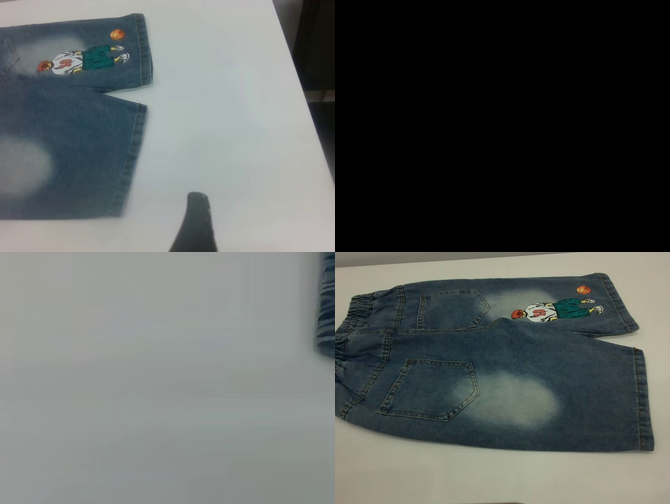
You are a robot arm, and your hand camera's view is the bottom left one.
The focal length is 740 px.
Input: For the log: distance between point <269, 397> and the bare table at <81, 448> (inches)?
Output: Straight line: 4.5in.
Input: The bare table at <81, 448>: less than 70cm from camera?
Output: yes
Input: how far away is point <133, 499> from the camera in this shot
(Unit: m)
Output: It's 0.407m away.
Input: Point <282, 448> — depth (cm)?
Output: Its depth is about 41.8cm.
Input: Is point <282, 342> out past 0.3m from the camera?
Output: yes
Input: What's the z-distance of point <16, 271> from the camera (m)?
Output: Point <16, 271> sits about 0.522m away.
